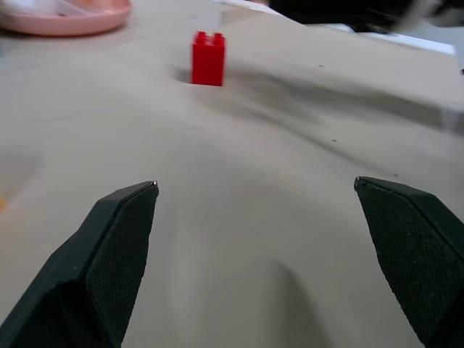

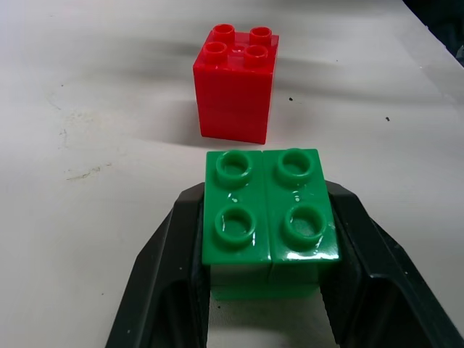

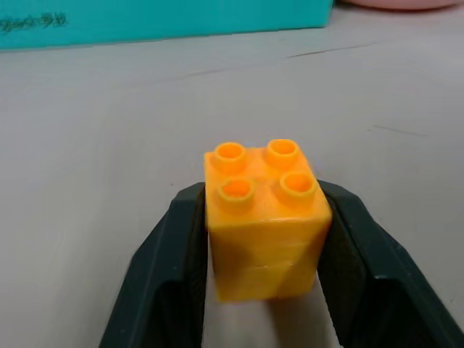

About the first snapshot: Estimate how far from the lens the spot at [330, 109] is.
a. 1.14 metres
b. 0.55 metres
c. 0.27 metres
c
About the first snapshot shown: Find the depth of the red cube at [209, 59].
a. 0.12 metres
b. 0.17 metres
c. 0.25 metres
c
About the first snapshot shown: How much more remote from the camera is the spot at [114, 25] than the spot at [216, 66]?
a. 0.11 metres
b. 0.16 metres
a
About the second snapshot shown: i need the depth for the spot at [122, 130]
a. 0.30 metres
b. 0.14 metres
b
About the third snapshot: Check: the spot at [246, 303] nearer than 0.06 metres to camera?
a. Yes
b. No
b
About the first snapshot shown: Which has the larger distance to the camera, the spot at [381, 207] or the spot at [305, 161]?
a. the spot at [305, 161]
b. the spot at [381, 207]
a
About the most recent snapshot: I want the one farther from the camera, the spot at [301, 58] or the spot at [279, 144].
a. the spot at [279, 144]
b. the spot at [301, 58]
b
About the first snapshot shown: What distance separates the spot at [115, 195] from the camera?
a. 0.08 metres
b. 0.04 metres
a
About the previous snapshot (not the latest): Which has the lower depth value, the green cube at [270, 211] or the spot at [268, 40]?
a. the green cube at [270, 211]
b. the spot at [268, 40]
a
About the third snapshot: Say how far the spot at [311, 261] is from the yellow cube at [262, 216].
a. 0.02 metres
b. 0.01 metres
a
